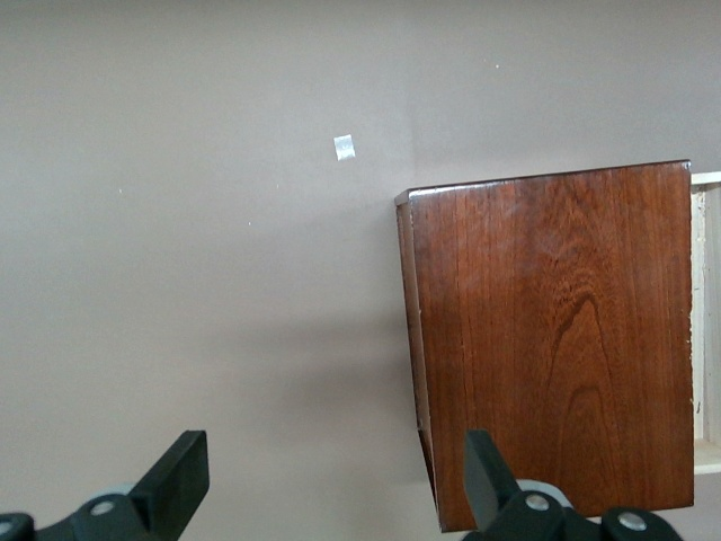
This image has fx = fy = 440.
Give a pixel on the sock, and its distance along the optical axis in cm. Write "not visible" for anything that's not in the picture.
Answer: not visible
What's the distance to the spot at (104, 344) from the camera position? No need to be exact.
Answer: Depth: 63 centimetres.
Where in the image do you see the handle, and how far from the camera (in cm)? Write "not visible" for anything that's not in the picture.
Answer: not visible
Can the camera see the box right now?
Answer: Yes.
